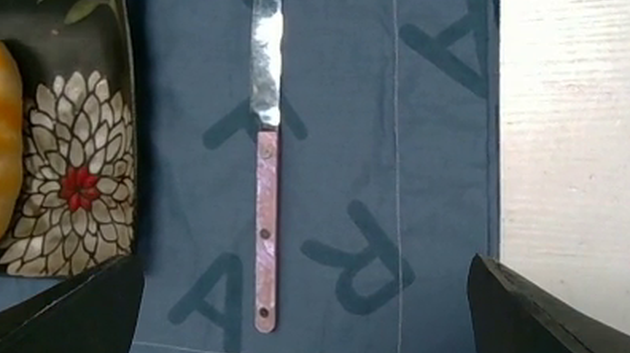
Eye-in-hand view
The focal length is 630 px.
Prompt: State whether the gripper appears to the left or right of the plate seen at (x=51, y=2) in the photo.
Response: right

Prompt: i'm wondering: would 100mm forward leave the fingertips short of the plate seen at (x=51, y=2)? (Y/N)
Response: Y

